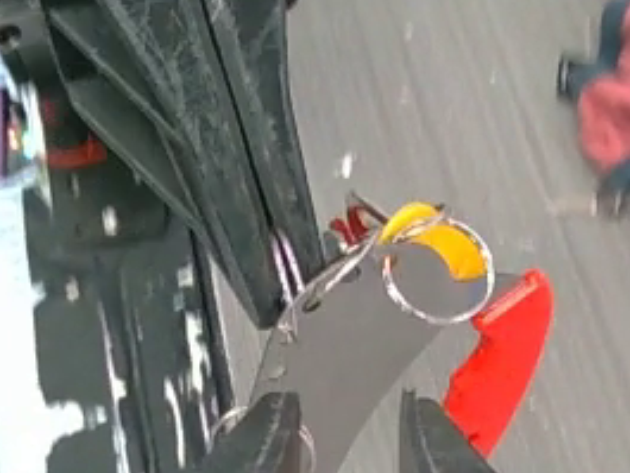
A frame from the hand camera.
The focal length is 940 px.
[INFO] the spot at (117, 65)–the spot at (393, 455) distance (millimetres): 386
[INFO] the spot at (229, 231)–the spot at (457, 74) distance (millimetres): 509
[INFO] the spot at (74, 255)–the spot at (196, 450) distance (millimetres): 149
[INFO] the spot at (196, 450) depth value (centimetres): 53.8
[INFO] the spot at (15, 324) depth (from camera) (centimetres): 57.4
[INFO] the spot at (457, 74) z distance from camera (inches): 25.9
